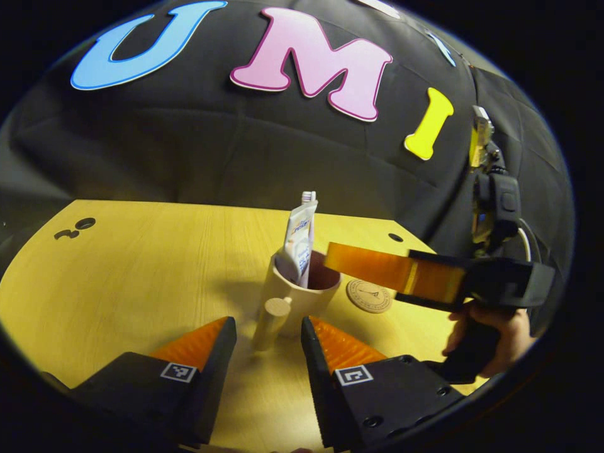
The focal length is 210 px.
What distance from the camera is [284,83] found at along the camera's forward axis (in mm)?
301

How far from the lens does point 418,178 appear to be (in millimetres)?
606

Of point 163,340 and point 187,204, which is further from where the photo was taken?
point 187,204

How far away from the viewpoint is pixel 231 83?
0.883 feet

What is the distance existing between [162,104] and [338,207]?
540 mm

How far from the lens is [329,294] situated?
0.18 meters

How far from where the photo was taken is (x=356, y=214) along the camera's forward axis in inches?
24.94

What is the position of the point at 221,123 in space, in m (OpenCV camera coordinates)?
(-0.147, -0.230, 0.322)

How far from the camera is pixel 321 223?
1.713 ft

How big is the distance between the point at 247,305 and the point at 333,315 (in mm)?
121

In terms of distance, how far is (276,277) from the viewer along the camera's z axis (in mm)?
184

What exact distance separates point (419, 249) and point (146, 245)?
0.71m

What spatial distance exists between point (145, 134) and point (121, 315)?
1.219 feet

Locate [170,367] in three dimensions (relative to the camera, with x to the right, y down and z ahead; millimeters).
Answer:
(-55, 72, 53)

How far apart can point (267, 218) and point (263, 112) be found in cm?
27.1

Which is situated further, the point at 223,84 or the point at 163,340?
the point at 223,84

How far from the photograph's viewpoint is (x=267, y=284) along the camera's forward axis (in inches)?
7.85

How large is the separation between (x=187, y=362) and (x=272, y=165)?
43.1 centimetres

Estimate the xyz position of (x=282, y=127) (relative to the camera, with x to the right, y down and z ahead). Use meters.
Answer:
(-0.033, -0.233, 0.371)

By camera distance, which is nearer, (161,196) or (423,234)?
(161,196)

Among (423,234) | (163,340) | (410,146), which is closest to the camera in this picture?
(163,340)

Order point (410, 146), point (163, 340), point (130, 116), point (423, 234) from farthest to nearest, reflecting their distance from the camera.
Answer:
point (423, 234) → point (410, 146) → point (130, 116) → point (163, 340)

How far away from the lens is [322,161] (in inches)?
18.12
